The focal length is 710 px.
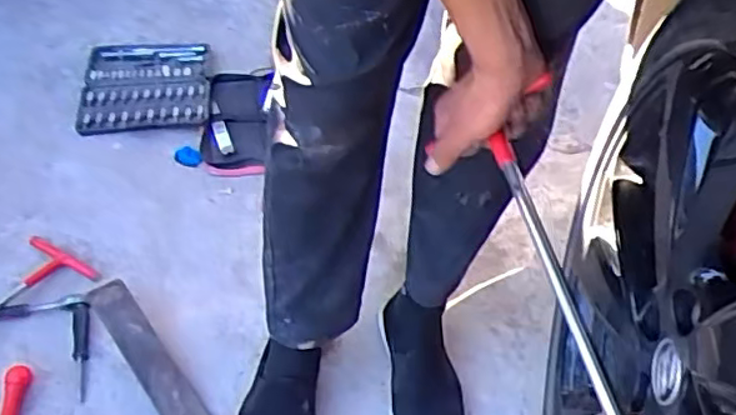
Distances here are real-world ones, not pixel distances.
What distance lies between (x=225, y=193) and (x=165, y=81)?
1.029 ft

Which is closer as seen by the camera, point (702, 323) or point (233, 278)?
point (702, 323)

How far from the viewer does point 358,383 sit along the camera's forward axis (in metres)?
0.950

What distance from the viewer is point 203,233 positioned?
3.662ft

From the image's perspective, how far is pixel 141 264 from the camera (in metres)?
1.066

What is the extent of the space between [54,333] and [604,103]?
104.8 cm

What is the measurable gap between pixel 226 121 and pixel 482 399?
0.672 metres

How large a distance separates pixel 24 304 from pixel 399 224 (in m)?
0.559

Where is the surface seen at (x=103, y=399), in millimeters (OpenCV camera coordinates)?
(-341, 247, 923)

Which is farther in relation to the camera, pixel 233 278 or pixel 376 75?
pixel 233 278

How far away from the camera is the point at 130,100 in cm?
131.3

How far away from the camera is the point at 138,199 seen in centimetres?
118.0

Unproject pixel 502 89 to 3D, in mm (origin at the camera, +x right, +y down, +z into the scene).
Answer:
(111, -97, 583)

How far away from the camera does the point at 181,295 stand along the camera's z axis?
40.19 inches

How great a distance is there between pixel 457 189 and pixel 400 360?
0.807 feet

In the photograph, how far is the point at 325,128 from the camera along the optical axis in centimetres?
64.1

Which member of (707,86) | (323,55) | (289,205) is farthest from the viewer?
(289,205)

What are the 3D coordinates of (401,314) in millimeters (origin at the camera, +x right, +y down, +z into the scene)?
(44, 138, 924)

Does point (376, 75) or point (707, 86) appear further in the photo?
point (376, 75)

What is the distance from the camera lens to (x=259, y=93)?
4.488 feet

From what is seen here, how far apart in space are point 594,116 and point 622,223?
69.2cm

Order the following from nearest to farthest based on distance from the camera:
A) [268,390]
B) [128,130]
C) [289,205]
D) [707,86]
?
[707,86] → [289,205] → [268,390] → [128,130]

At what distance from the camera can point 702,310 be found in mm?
567
